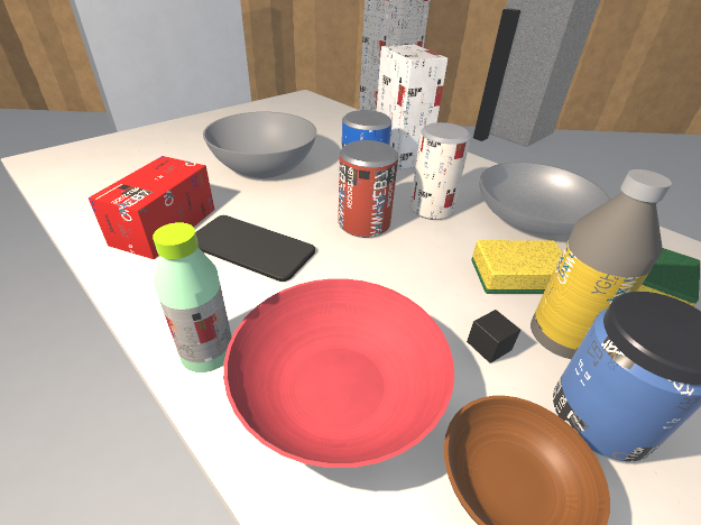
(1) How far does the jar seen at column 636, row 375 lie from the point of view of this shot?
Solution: 10.8 inches.
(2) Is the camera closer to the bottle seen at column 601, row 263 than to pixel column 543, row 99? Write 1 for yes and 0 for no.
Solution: 1
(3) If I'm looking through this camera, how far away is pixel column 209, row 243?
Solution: 20.4 inches.
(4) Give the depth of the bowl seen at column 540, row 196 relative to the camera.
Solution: 25.4 inches.
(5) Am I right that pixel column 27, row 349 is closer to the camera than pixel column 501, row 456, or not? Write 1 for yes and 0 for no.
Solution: 0
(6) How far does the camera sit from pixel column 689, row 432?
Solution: 13.8 inches.
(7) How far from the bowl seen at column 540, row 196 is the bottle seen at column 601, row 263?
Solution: 13.3 inches.
